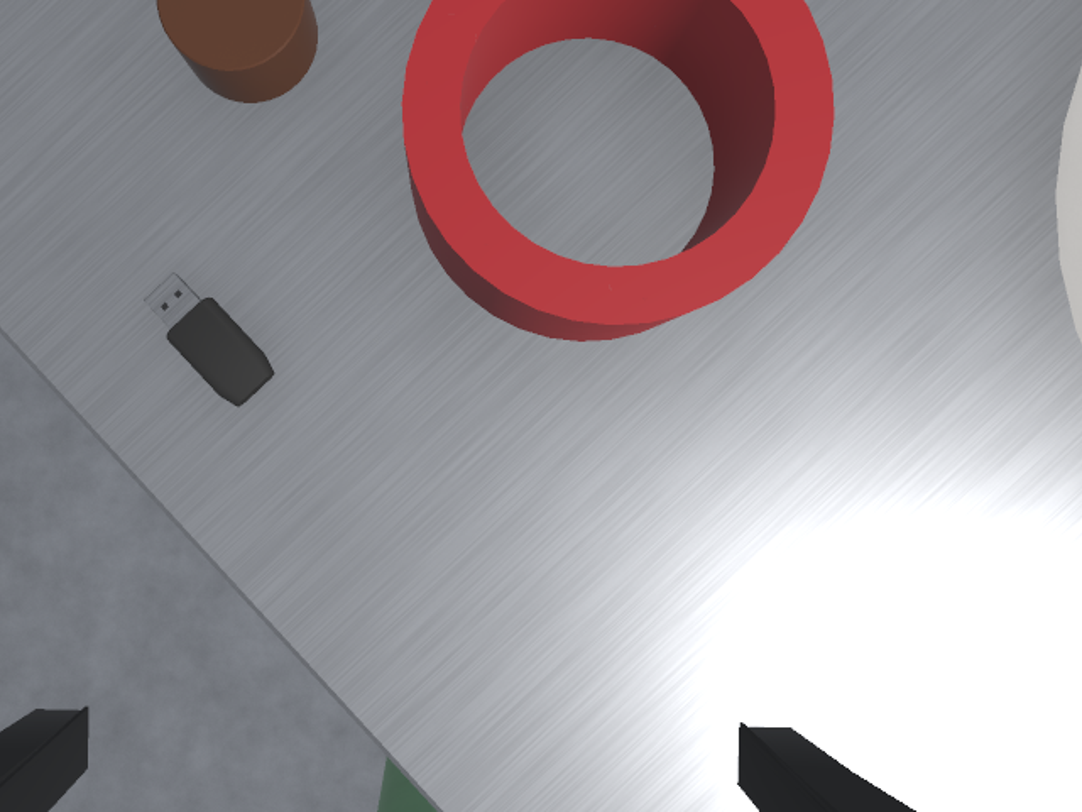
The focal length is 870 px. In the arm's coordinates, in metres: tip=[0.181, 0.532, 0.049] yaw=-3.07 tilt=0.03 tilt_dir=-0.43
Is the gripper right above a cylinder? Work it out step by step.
Cylinder: pixel (244, 44)
Going straight down, the gripper lands at: (429, 590)
Gap right in the image ~ -0.053 m
Gap up in the image ~ 0.149 m
Image right, in the arm's axes = (cos(yaw), sin(yaw)) = (cos(-3.07), sin(-3.07)) = (-0.997, -0.072)
Image up, in the arm's axes = (-sin(yaw), cos(yaw)) = (0.072, -0.997)
Move = gap right * image right + gap up * image up = -0.053 * (-0.997, -0.072) + 0.149 * (0.072, -0.997) = (0.064, -0.145) m
Goal = tip + move = (0.181, 0.532) + (0.064, -0.145) = (0.245, 0.387) m
Length of the move = sqrt(0.064**2 + (-0.145)**2) = 0.158 m
Lined up (within 0.02 m)? 0.158 >= 0.02, so no
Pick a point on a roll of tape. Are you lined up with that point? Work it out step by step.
Roll of tape: pixel (743, 107)
Going straight down, the gripper lands at: (429, 590)
Gap right in the image ~ 0.080 m
Gap up in the image ~ 0.136 m
Image right, in the arm's axes = (cos(yaw), sin(yaw)) = (cos(-3.07), sin(-3.07)) = (-0.997, -0.072)
Image up, in the arm's axes = (-sin(yaw), cos(yaw)) = (0.072, -0.997)
Move = gap right * image right + gap up * image up = 0.080 * (-0.997, -0.072) + 0.136 * (0.072, -0.997) = (-0.070, -0.141) m
Goal = tip + move = (0.181, 0.532) + (-0.070, -0.141) = (0.111, 0.391) m
Length of the move = sqrt((-0.070)**2 + (-0.141)**2) = 0.157 m
Lined up (within 0.02 m)? 0.157 >= 0.02, so no
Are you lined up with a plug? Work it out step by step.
Plug: pixel (210, 340)
Going straight down, the gripper lands at: (429, 590)
Gap right in the image ~ -0.065 m
Gap up in the image ~ 0.071 m
Image right, in the arm's axes = (cos(yaw), sin(yaw)) = (cos(-3.07), sin(-3.07)) = (-0.997, -0.072)
Image up, in the arm's axes = (-sin(yaw), cos(yaw)) = (0.072, -0.997)
Move = gap right * image right + gap up * image up = -0.065 * (-0.997, -0.072) + 0.071 * (0.072, -0.997) = (0.070, -0.066) m
Goal = tip + move = (0.181, 0.532) + (0.070, -0.066) = (0.251, 0.466) m
Length of the move = sqrt(0.070**2 + (-0.066)**2) = 0.096 m
Lined up (within 0.02 m)? 0.096 >= 0.02, so no
